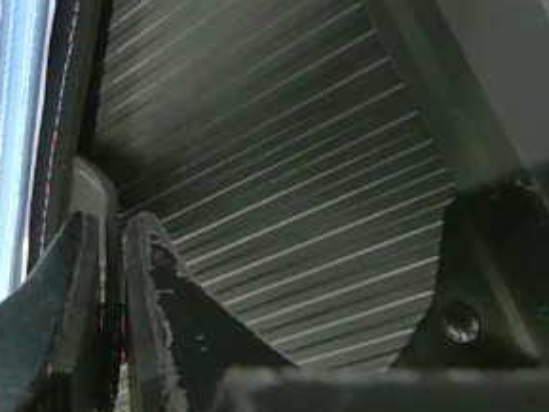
[request] Please tell me the depth of the case at (369, 6) as seen from the camera. Use millimetres.
[reply] 135 mm.
[request] Straight-line distance, the case at (369, 6) to the spot at pixel (78, 399) in millimetres?
[reply] 89 mm.
[request] distance from camera to the spot at pixel (428, 0) in millimetres?
[reply] 130 mm.
[request] Which is closest to the camera between the spot at pixel (255, 234) and the spot at pixel (114, 312)?
[reply] The spot at pixel (114, 312).
[request] For this image, determine the depth of the spot at pixel (458, 141). Use millimetres.
[reply] 134 mm.
[request] The spot at pixel (453, 111) vs the spot at pixel (90, 185): is the first one farther from the camera? Return a boolean.
[reply] False
[request] How far is the spot at pixel (78, 399) from where the picture was taken in millimetres?
[reply] 67 mm.
